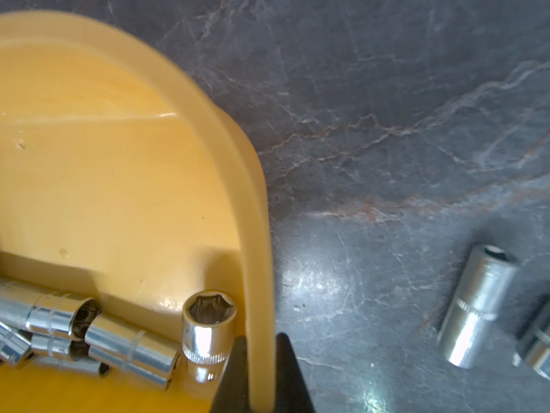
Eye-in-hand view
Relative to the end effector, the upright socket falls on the left.
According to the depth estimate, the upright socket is 0.12 m from the camera.
